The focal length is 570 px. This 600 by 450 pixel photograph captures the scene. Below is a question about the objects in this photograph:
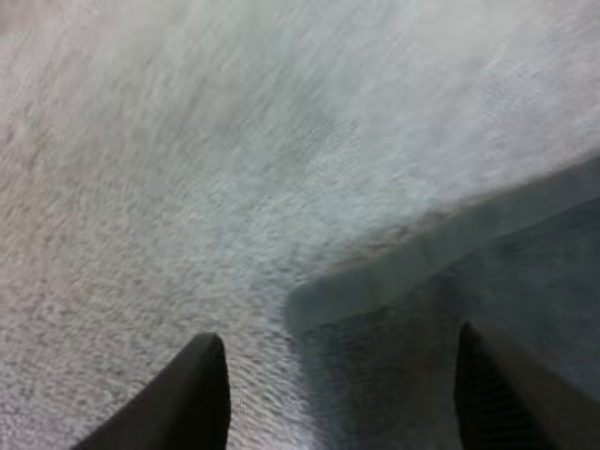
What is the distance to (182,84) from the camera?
174mm

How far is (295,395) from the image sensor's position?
158 mm

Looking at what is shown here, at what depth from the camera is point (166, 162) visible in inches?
6.64

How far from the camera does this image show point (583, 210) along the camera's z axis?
172 mm

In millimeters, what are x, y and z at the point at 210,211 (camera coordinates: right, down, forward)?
(-29, -7, 167)

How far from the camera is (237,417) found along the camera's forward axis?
156 millimetres

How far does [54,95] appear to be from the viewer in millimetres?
171

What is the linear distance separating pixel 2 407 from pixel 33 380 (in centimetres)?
1.0

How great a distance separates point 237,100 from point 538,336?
4.40 inches

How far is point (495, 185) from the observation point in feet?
0.568

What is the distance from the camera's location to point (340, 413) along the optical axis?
0.158 m

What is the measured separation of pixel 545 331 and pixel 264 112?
104 mm

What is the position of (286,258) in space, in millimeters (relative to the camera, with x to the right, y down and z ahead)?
(-7, 7, 165)

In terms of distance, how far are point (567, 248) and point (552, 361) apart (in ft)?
0.109

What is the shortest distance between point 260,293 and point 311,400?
0.033 m

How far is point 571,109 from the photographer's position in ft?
0.589

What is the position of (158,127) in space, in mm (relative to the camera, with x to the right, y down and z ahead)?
(-45, -32, 171)
